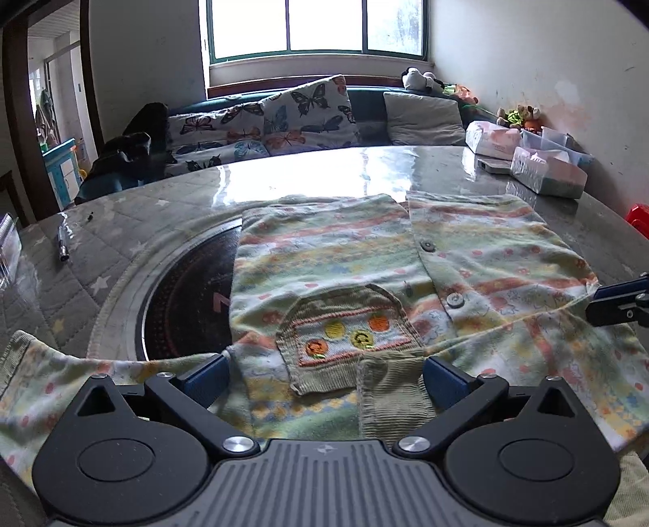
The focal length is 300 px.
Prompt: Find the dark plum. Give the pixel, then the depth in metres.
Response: No dark plum in view, so I can't say.

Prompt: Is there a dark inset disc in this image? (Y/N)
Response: Y

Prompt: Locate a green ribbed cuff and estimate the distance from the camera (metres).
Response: [391, 401], 0.137 meters

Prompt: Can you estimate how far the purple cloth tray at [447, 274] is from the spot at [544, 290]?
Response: This photo doesn't show any purple cloth tray.

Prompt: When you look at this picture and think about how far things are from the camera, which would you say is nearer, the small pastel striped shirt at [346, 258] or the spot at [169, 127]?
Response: The small pastel striped shirt at [346, 258]

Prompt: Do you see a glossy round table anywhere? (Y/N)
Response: Y

